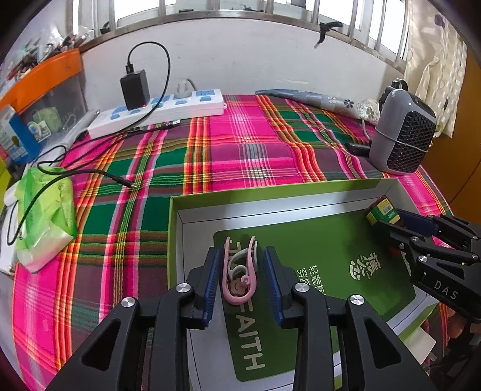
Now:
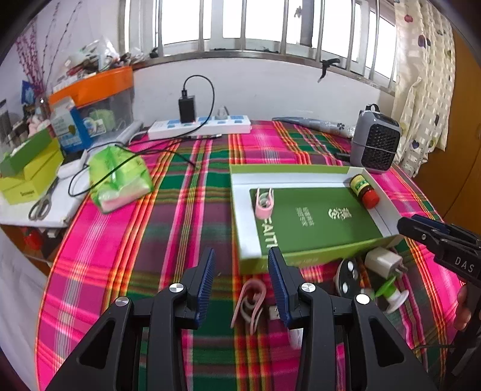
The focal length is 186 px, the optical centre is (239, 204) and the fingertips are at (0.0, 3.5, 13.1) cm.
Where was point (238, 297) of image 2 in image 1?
out of view
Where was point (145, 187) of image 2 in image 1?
[63, 237]
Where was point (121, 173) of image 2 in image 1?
[31, 221]
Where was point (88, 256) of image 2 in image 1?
[32, 332]
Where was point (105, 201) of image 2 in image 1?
[24, 264]
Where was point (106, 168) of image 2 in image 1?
[24, 207]
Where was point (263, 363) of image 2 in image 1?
out of view
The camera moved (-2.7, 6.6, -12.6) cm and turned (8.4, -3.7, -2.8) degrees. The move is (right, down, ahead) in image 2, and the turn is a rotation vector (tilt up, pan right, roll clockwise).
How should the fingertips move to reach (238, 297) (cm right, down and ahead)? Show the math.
In image 1: out of view, so can't triangulate
Depth ≈ 16.0 cm
Right of the camera ≈ -0.2 cm
Down from the camera ≈ 8.8 cm
From the fingertips = (right, down, depth) - fingertips = (-0.2, 8.8, 16.0) - (0.0, 3.5, 13.1) = (-0.2, 5.3, 2.9) cm
If I closed now, would that point be between the fingertips? no
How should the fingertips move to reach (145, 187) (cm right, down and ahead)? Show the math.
In image 1: (63, 237)
Lens distortion: too large to triangulate
Depth ≈ 24.8 cm
Right of the camera ≈ -14.0 cm
Down from the camera ≈ -2.5 cm
From the fingertips = (right, down, depth) - fingertips = (-14.0, -2.5, 24.8) - (0.0, 3.5, 13.1) = (-14.0, -6.0, 11.7) cm
If I closed now, would that point be between the fingertips? no
